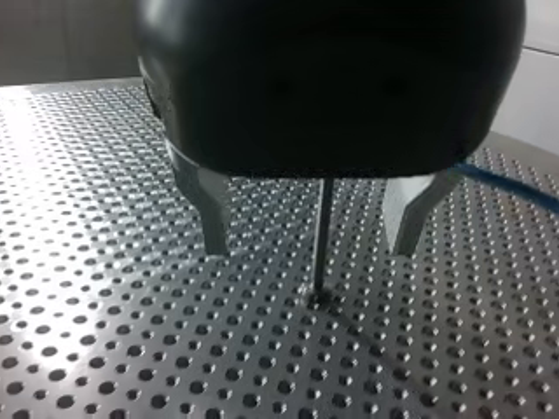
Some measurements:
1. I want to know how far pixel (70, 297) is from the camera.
32.6 cm
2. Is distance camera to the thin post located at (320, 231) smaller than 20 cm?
No
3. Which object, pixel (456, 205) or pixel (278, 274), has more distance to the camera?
Pixel (456, 205)
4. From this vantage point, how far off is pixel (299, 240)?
40.6 cm
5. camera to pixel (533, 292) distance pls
36.1 cm
